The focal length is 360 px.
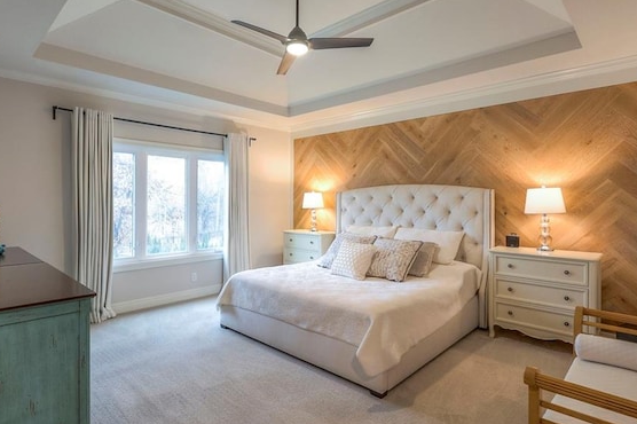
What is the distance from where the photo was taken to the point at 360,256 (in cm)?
359

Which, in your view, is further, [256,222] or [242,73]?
[256,222]

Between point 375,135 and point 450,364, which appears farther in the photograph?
point 375,135

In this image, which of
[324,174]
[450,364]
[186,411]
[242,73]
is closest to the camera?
[186,411]

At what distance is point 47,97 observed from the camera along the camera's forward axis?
369 centimetres

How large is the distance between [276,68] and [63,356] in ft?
12.3

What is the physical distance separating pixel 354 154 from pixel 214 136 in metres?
1.99

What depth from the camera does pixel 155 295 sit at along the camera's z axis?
460 cm

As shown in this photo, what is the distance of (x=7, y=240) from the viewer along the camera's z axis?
3.49 meters

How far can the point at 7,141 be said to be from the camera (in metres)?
3.46

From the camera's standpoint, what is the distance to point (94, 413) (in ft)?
7.56

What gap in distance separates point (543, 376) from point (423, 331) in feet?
4.18

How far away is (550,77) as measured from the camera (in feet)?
11.5

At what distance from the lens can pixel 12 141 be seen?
349 cm

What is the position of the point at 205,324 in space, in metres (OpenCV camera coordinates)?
(-1.22, 1.21, 3.92)

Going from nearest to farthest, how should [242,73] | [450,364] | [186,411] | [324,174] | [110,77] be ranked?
[186,411] → [450,364] → [110,77] → [242,73] → [324,174]

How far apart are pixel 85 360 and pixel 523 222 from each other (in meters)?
3.84

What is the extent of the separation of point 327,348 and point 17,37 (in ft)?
11.0

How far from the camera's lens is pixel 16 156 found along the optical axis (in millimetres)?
3522

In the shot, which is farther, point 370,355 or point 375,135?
point 375,135

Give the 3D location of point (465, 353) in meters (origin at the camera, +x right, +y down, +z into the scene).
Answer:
(1.30, 1.24, 3.23)

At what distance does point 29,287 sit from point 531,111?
167 inches

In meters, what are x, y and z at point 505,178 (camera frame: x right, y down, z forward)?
(1.99, -0.36, 3.84)
